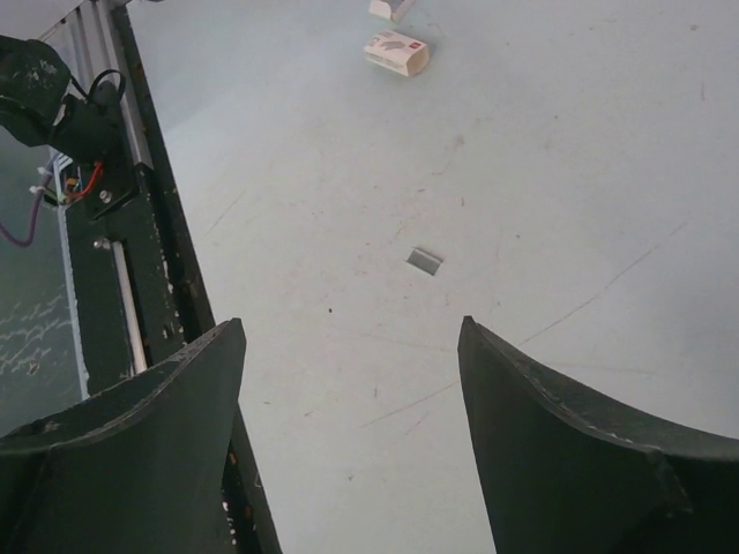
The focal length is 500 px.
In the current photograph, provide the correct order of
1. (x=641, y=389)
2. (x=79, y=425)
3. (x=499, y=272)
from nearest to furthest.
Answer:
(x=79, y=425) → (x=641, y=389) → (x=499, y=272)

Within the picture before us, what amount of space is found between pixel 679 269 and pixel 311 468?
0.955ft

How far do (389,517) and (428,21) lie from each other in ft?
1.414

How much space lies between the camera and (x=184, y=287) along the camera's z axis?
0.485 m

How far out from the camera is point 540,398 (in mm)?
90

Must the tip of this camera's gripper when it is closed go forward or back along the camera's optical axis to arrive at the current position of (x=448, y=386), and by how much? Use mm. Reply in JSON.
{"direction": "forward", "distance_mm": 207}

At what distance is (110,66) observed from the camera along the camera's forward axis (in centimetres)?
64.7

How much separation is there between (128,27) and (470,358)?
2.423 feet

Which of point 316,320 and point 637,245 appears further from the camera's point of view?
point 316,320

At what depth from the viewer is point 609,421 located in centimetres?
7.9

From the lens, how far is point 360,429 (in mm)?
370

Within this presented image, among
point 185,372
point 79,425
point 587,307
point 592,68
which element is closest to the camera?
point 79,425

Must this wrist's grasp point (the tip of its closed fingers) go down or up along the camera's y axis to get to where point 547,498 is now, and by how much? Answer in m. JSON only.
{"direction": "down", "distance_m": 0.020}

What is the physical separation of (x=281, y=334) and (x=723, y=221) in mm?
330

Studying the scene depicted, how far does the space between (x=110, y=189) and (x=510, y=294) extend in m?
0.453

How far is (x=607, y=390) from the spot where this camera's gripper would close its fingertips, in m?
0.239

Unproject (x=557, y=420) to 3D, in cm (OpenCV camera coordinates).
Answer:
(3.0, 2.3, 8.0)

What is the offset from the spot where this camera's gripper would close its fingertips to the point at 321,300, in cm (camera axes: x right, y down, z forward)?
(-3.5, 0.3, 26.7)

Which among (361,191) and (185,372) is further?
(361,191)

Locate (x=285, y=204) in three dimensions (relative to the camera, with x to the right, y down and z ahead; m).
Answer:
(-0.079, -0.067, 0.464)

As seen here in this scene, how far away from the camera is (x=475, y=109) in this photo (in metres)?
0.422

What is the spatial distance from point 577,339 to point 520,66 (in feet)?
0.771

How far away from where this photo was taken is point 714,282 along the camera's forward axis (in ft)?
1.043

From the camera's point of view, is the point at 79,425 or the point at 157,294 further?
the point at 157,294

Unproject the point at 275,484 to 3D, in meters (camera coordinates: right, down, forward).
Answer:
(-0.073, 0.160, 0.380)

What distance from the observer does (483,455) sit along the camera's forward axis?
123 mm

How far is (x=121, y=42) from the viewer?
0.666m
